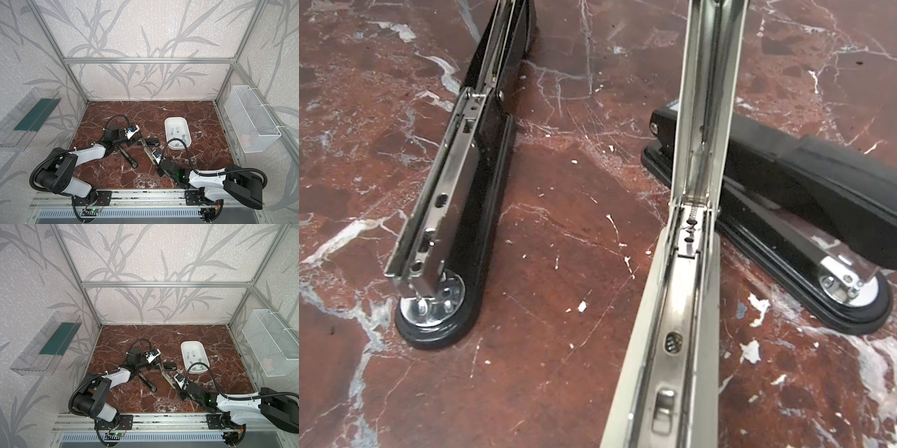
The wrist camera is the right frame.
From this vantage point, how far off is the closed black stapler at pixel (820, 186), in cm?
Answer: 14.6
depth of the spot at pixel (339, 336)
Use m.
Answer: 0.193
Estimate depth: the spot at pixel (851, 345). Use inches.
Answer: 6.3
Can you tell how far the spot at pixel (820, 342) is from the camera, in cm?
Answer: 16.3
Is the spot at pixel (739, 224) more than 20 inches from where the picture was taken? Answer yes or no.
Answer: no
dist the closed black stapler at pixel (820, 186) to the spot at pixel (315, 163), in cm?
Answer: 29.4
